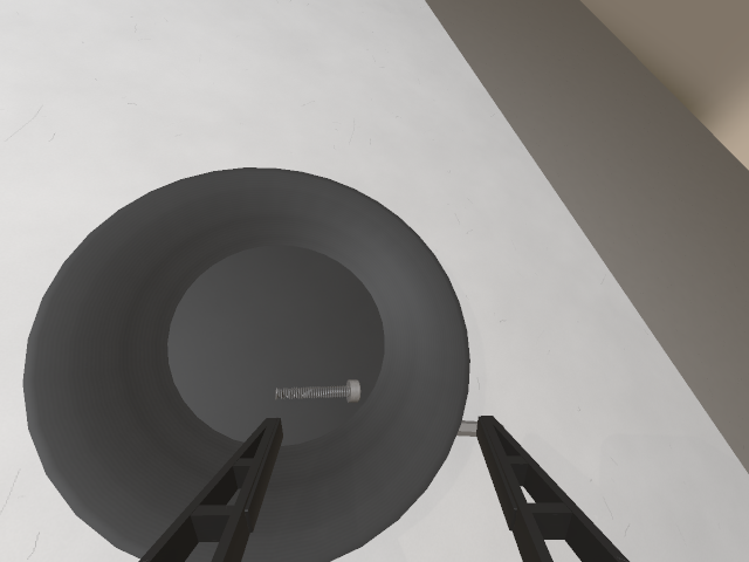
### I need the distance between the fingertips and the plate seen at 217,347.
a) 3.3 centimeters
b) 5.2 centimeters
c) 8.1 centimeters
c

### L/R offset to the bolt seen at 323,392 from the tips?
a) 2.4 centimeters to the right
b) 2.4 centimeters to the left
b

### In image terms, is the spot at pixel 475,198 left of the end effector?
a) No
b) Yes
a

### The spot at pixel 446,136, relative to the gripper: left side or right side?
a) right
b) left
a

